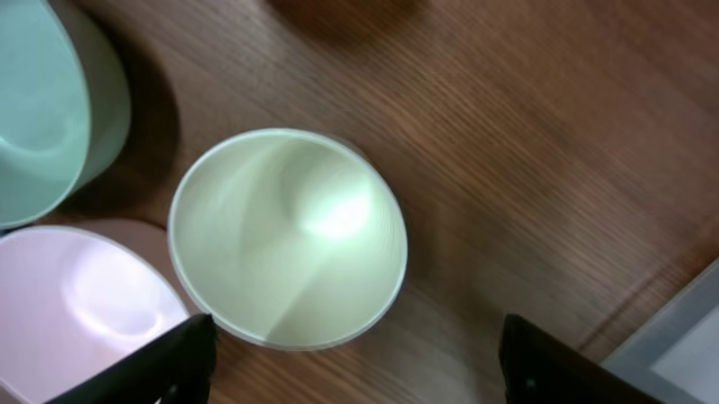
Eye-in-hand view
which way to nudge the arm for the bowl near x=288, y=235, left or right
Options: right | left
left
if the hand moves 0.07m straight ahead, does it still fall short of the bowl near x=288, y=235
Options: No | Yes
Yes
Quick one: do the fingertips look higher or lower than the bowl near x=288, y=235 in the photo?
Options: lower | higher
lower
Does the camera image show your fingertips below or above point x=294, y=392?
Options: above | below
above
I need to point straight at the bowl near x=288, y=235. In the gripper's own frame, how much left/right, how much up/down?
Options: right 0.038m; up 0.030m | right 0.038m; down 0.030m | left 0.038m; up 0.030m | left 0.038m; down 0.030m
left 0.038m; down 0.030m
